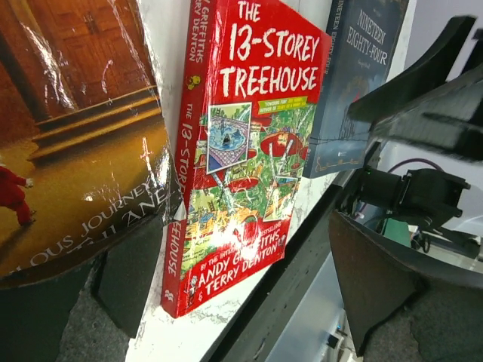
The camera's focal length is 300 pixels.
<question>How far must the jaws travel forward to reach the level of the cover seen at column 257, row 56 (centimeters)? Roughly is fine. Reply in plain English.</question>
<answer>Along the gripper's pointing direction, the cover seen at column 257, row 56 lies ahead of the fingertips by 9 cm.</answer>
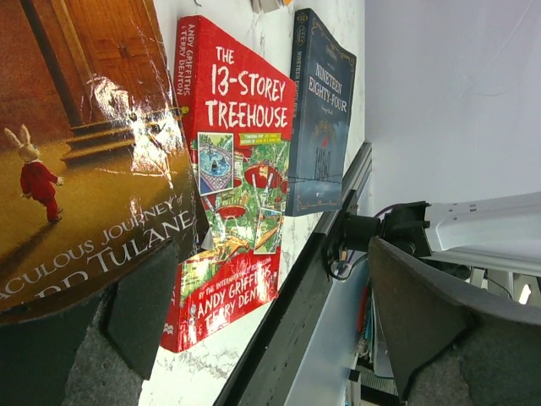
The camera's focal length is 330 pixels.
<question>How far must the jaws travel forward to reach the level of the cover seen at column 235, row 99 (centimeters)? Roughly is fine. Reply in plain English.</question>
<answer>Along the gripper's pointing direction, the cover seen at column 235, row 99 lies ahead of the fingertips by 12 cm.</answer>
